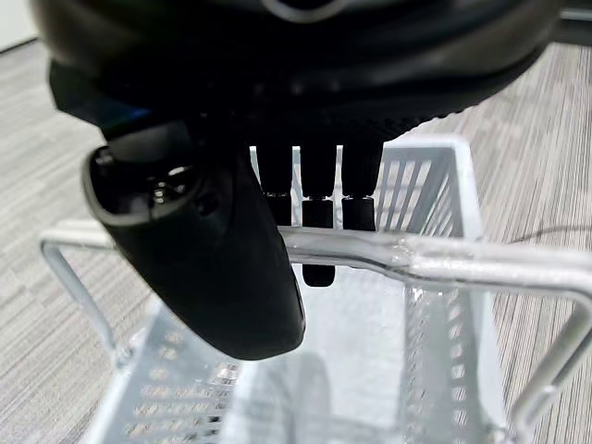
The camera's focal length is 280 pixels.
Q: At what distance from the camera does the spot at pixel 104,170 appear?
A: Roughly 0.063 m
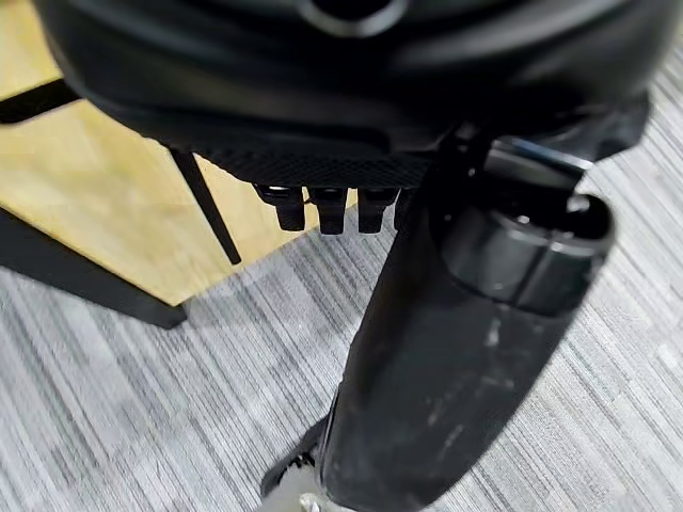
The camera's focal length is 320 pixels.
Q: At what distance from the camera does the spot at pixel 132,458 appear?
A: Roughly 0.545 m
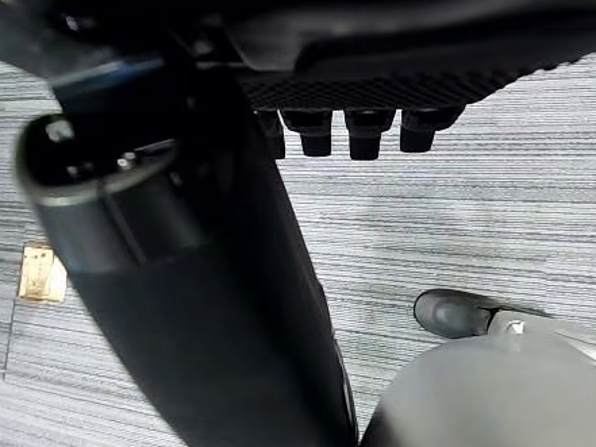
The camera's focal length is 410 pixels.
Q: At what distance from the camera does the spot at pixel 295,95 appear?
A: Roughly 0.074 m
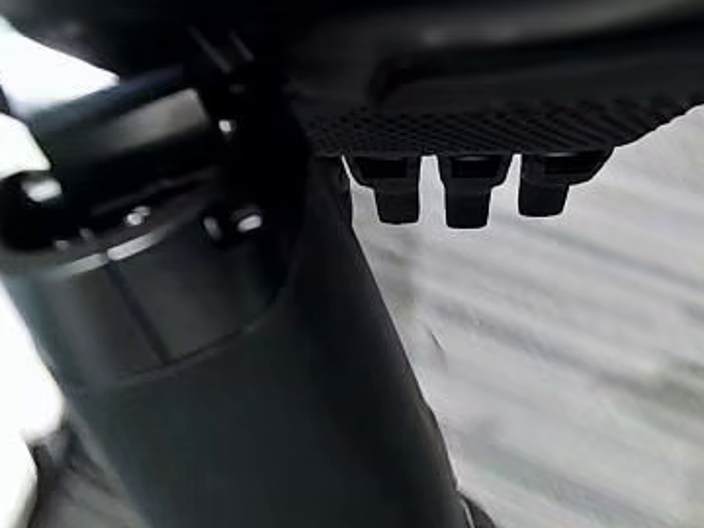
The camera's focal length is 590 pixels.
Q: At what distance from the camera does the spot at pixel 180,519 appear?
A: Roughly 0.063 m
